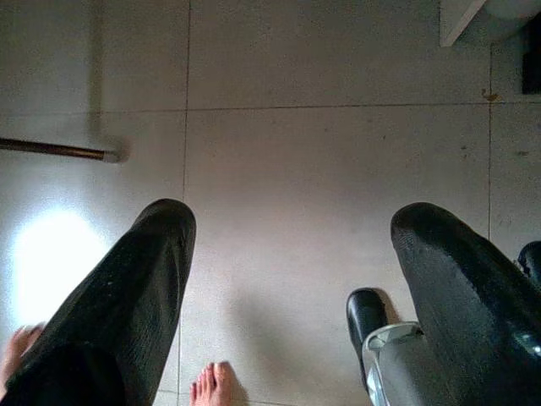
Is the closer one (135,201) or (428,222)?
(428,222)

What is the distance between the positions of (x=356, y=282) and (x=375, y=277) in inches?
1.41

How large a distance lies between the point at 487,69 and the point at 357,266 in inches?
16.29

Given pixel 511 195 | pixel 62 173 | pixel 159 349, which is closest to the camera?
pixel 159 349

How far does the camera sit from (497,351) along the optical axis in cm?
5.9

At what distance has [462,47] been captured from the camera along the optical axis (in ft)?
1.958

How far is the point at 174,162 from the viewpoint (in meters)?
0.676

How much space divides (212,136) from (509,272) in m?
0.636

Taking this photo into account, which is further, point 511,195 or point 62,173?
point 62,173

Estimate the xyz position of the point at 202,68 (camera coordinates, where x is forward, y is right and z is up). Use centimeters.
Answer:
(67.0, -14.1, 26.0)

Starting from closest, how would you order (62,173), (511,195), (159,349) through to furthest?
1. (159,349)
2. (511,195)
3. (62,173)

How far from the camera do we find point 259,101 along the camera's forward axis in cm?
65.0

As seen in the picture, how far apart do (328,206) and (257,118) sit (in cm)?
21.3

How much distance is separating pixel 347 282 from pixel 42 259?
2.117 ft

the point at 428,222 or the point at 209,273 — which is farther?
the point at 209,273

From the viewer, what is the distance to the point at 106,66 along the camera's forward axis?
27.98 inches

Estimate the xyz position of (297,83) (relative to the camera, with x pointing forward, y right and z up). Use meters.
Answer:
(0.639, 0.045, 0.220)

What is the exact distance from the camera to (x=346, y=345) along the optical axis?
621 millimetres

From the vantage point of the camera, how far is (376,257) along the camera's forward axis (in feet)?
2.012

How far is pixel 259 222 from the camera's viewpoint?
2.120ft

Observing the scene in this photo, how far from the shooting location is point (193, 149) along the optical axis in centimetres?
67.0

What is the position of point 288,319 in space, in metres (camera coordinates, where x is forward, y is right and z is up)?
(0.637, 0.027, -0.221)

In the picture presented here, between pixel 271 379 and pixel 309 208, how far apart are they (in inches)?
13.09
